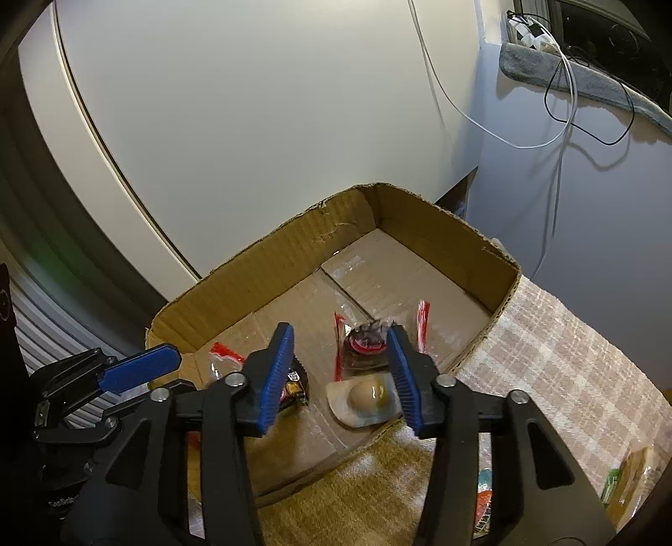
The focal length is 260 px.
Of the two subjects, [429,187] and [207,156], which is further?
[429,187]

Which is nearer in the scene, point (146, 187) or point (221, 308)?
point (146, 187)

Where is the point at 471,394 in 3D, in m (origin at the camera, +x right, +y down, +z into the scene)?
(0.043, 0.041, 0.066)

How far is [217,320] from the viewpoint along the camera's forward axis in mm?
221

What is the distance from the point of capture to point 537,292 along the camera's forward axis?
0.186 meters

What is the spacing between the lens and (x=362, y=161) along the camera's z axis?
31.2 cm

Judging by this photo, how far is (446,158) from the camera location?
1.422 ft

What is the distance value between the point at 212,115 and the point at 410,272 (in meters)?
0.226

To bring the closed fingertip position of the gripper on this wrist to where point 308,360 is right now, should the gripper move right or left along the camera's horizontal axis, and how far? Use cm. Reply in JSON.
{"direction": "left", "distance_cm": 2.4}

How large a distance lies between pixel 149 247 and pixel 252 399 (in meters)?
0.193

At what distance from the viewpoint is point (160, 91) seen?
0.431 ft

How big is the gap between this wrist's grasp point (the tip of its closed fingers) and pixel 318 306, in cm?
10.3

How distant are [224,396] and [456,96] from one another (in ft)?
1.695

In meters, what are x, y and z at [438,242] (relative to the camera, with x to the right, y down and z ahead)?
(0.088, -0.020, 0.212)

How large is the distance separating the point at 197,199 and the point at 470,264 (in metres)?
0.241

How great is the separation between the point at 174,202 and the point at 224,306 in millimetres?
105

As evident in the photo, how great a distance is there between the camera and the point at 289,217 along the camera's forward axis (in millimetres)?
285

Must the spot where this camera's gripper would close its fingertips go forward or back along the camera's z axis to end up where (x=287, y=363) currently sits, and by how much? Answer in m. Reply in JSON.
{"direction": "back", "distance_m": 0.029}

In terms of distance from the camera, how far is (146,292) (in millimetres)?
326

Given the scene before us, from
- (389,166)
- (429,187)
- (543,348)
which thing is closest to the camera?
(543,348)

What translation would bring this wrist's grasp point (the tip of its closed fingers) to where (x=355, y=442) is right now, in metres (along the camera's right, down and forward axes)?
(0.012, 0.085, 0.017)

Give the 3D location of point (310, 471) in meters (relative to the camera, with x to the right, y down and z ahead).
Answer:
(-0.019, 0.144, 0.138)

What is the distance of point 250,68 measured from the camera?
0.167 metres

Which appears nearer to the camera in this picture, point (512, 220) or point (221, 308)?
point (221, 308)

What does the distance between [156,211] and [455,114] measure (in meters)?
0.484

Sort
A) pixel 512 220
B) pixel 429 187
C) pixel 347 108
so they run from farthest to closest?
pixel 512 220 > pixel 429 187 > pixel 347 108

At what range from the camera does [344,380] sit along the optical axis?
6.89 inches
